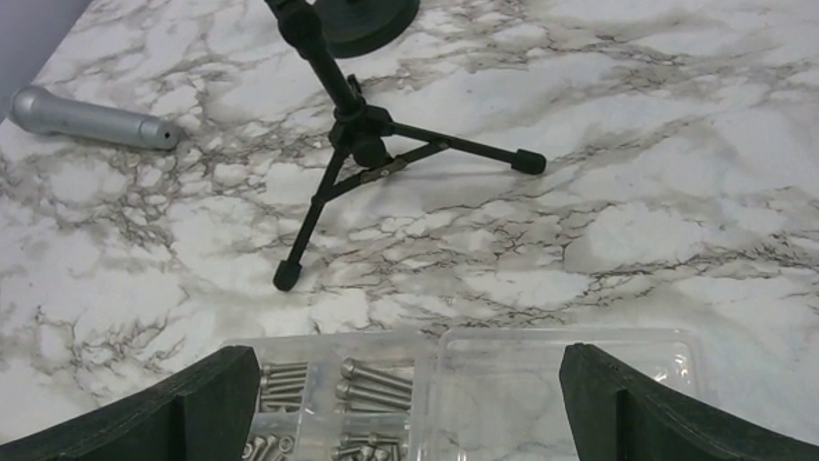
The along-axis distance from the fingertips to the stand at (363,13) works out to 41.9 centimetres.
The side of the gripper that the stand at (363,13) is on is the left.
